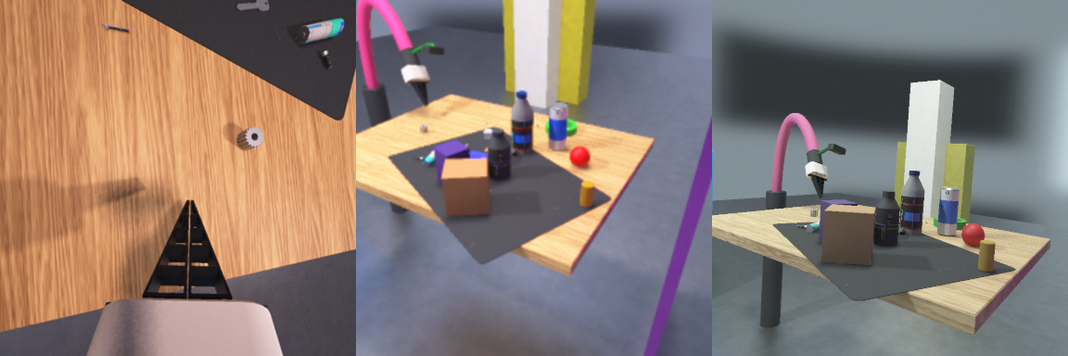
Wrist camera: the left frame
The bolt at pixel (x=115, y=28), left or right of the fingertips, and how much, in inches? Left 3.3 in.
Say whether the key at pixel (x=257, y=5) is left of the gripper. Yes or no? No.
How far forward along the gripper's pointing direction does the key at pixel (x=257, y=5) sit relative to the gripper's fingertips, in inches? ~8.1 in.
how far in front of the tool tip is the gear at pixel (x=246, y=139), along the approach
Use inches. ~3.1 in.
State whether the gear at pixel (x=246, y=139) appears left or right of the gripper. Right.
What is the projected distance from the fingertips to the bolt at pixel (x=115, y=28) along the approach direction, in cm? ~12.8 cm.
